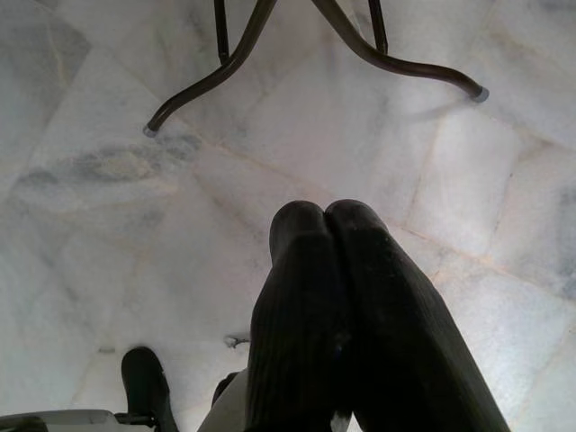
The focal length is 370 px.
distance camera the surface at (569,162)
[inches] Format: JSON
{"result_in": 25.1}
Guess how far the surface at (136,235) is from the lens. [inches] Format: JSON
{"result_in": 26.7}
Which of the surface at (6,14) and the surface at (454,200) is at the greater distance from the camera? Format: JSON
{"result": "surface at (6,14)"}
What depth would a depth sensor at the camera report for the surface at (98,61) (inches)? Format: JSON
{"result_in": 29.5}
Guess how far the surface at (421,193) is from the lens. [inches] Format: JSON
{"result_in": 25.7}
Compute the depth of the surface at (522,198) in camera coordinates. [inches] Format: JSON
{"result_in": 25.1}
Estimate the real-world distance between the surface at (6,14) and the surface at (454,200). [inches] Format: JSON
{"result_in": 40.3}
